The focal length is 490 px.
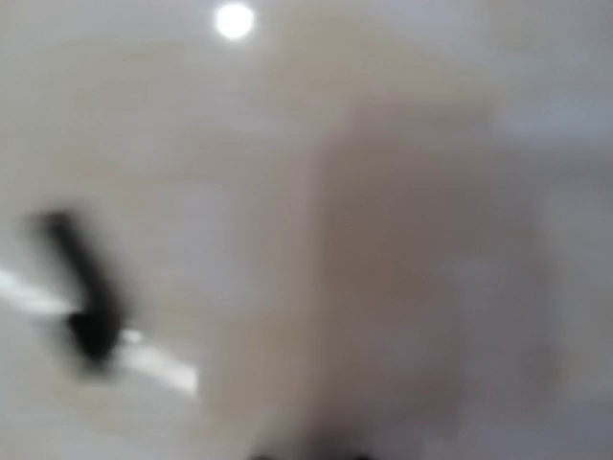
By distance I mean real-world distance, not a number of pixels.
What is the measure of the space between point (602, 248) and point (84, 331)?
0.099 m

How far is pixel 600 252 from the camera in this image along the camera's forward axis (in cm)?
8.1

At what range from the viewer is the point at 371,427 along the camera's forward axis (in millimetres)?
91

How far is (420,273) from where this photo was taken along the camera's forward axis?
0.084 m

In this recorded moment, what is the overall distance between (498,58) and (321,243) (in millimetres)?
43

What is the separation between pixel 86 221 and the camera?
0.084 m

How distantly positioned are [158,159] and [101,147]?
0.036ft

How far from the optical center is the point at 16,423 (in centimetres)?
9.6

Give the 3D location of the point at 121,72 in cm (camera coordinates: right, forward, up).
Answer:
(-3.1, 7.9, 2.7)

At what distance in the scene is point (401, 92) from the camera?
0.254 feet

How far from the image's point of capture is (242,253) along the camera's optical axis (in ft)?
0.277

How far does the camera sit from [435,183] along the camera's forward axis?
8.0 centimetres

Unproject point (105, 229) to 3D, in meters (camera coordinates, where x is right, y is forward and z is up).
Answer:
(-0.035, 0.085, 0.000)

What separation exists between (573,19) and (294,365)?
0.079 metres

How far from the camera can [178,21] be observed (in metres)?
0.076

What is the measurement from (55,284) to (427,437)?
0.258ft

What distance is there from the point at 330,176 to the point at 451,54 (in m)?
0.029

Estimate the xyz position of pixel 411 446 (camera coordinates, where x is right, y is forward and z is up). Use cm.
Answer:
(2.2, 9.1, -4.3)
